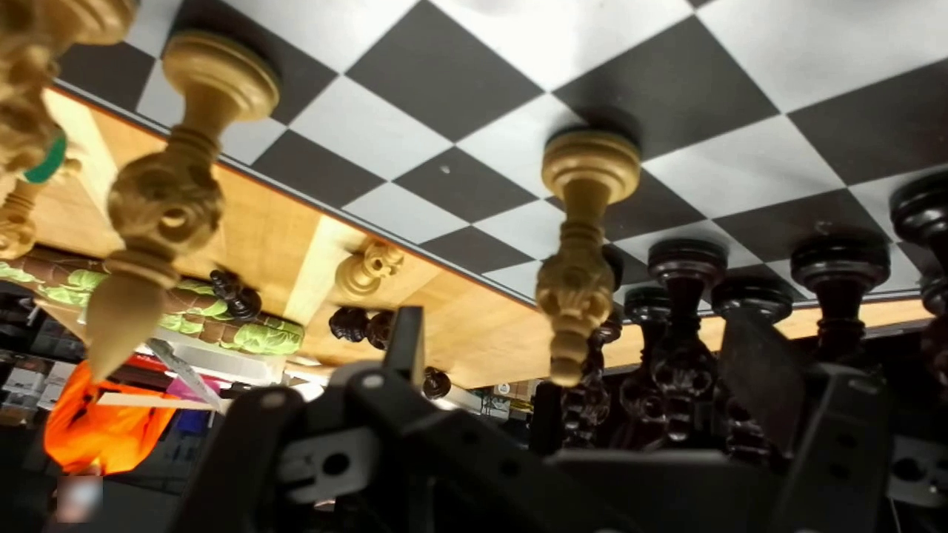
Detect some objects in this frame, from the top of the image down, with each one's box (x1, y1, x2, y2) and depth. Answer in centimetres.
1. black and white chessboard: [59, 0, 948, 301], 13.7 cm
2. light wooden chess piece: [87, 32, 279, 381], 12.6 cm
3. light wooden chess piece: [536, 130, 640, 386], 14.8 cm
4. dark wooden chess piece: [791, 235, 890, 372], 17.4 cm
5. dark wooden chess piece: [649, 239, 727, 442], 18.4 cm
6. light wooden chess piece: [336, 242, 404, 299], 31.8 cm
7. green and brown fabric: [0, 247, 304, 355], 47.5 cm
8. dark wooden chess piece: [561, 247, 624, 448], 27.3 cm
9. dark wooden chess piece: [210, 269, 262, 322], 45.8 cm
10. dark wooden chess piece: [613, 287, 671, 450], 24.7 cm
11. dark wooden chess piece: [329, 306, 394, 351], 45.3 cm

